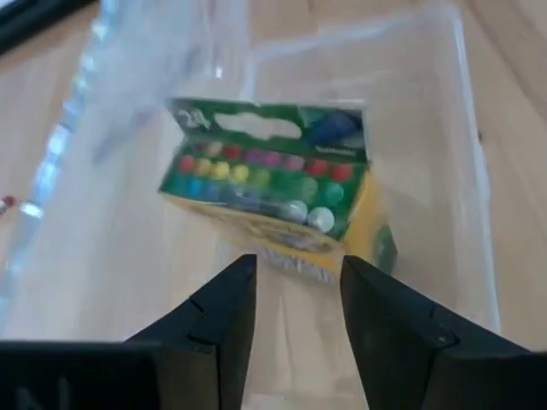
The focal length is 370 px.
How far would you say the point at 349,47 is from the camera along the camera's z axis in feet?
0.876

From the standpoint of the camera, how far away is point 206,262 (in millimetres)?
237

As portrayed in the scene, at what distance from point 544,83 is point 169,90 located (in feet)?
0.887

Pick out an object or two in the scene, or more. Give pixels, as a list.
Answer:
- clear plastic container (434, 171)
- upright crayon box (269, 181)

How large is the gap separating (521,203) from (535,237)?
0.018 metres

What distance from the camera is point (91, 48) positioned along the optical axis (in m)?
0.406

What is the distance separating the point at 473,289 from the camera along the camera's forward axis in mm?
176

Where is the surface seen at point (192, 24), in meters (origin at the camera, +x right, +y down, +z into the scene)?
(-0.078, -0.173, 0.352)

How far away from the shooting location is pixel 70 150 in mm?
343

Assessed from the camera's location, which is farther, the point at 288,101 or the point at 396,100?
the point at 288,101

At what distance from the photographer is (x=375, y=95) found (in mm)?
242

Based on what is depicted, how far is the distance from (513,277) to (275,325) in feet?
0.393

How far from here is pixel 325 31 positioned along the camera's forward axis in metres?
0.283

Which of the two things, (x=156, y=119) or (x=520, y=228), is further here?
(x=156, y=119)

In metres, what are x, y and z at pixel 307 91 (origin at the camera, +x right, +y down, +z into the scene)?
(0.024, -0.081, 0.264)

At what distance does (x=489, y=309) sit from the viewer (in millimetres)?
171

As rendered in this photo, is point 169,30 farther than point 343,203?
Yes

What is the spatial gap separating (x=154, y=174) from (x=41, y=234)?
11.9 centimetres
